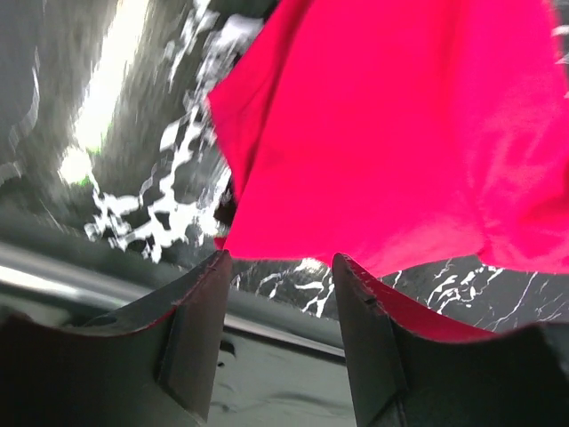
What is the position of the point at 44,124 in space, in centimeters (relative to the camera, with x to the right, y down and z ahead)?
(-12.7, -4.9, 18.1)

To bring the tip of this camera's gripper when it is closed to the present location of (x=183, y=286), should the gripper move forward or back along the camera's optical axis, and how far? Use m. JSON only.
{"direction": "back", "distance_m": 0.047}

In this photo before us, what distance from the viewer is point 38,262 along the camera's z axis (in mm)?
222

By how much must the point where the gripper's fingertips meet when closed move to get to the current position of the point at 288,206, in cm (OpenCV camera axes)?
(0.3, -2.5, 5.0)

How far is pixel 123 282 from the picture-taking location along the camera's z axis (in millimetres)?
251

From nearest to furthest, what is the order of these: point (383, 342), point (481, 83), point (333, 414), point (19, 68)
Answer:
point (383, 342), point (19, 68), point (481, 83), point (333, 414)

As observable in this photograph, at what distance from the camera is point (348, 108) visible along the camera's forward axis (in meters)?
0.186

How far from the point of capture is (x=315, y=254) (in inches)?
8.48

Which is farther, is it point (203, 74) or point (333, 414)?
point (333, 414)

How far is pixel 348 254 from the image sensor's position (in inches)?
8.59

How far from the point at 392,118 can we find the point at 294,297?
152mm

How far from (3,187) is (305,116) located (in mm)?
173

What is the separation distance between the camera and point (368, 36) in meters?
0.176

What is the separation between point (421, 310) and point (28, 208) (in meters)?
0.218

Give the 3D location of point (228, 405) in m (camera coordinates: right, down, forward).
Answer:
(-0.053, 0.172, 0.314)

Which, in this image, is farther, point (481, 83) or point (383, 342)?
point (481, 83)

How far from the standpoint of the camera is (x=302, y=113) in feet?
0.601

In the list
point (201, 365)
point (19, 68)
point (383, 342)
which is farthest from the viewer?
point (19, 68)

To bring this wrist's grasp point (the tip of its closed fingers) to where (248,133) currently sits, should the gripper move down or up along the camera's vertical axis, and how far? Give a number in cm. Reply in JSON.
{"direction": "up", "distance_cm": 6.3}

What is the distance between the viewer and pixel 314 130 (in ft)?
0.614

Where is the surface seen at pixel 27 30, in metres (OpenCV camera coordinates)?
(-0.122, -0.087, 0.161)

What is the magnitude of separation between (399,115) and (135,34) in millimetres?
144

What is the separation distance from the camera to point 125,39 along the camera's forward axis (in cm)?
17.1

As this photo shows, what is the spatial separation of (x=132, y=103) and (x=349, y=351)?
0.164 meters

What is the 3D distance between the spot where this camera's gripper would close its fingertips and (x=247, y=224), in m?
0.057

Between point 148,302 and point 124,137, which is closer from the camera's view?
point 148,302

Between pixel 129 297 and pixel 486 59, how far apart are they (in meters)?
0.272
